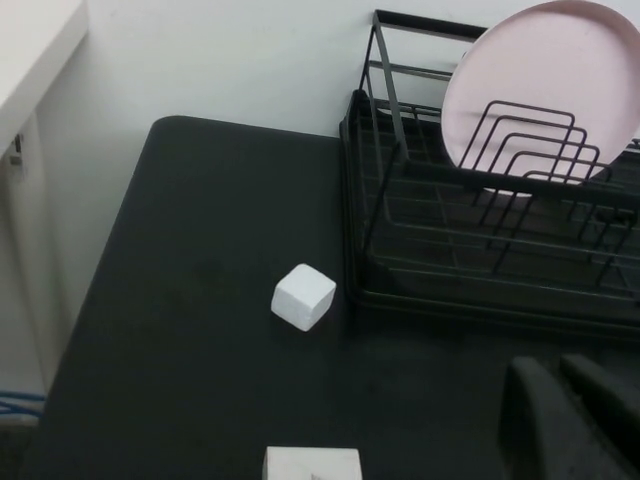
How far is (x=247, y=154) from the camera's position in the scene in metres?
0.67

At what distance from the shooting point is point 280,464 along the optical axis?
34.7 centimetres

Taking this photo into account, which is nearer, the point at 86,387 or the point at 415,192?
the point at 86,387

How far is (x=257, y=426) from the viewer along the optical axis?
0.41 meters

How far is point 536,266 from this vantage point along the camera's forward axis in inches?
22.67

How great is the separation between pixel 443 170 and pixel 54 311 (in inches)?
25.99

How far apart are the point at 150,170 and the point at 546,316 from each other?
0.40m

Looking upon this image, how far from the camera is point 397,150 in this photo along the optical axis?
0.44 m

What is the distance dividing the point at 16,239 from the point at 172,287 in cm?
36.4

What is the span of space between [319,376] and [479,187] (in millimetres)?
183

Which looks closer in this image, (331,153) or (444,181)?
(444,181)

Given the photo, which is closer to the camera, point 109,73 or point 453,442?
point 453,442

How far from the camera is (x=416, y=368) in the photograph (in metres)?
0.47

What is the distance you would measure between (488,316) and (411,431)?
0.470 feet

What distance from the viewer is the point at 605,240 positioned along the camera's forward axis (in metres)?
0.63

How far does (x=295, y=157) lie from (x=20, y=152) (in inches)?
11.97

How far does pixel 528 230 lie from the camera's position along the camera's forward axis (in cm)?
62.9

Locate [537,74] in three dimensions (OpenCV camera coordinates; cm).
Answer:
(20.8, -16.3, 57.2)

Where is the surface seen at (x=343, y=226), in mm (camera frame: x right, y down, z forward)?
(27, -21, 597)

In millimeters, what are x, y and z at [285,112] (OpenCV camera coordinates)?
(-36, -159, 709)

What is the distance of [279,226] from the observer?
0.58m
